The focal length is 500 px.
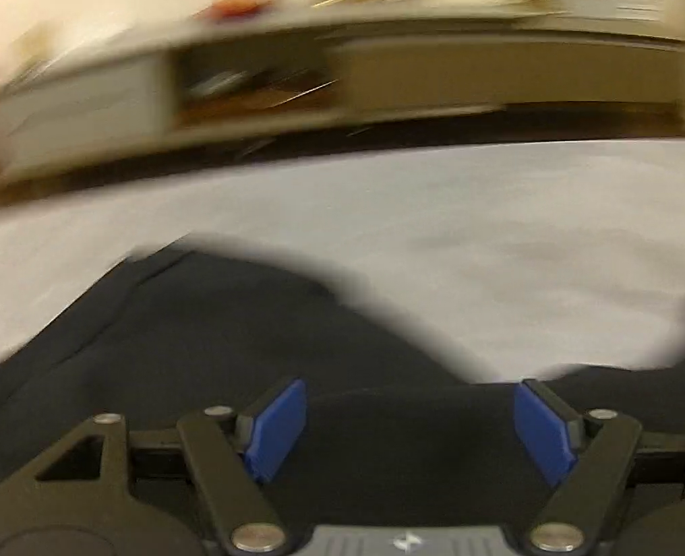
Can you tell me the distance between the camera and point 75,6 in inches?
56.66

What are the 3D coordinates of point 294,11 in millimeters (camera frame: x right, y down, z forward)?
(-173, -835, 1419)

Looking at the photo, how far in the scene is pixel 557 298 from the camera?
1.025 ft

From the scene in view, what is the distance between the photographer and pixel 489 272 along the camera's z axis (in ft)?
1.110

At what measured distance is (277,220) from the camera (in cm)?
40.2

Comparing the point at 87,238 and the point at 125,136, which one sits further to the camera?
the point at 125,136

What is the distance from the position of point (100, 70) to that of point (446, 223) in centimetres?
135.1

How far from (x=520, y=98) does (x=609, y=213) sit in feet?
3.807

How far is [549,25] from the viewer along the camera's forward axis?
4.230 feet

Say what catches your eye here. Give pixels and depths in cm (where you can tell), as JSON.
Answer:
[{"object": "grey bed sheet", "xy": [474, 220], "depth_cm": 38.8}, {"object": "dark garment", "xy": [150, 348]}]

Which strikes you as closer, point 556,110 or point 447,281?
point 447,281

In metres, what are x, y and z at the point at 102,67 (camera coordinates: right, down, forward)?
(-0.736, -0.617, 1.288)

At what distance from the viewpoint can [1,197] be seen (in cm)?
160.1

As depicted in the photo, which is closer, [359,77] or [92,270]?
[92,270]

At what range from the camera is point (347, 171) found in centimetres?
46.0

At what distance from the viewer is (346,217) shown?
40.2 cm

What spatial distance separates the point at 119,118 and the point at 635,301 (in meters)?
1.495

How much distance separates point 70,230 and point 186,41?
3.712 feet
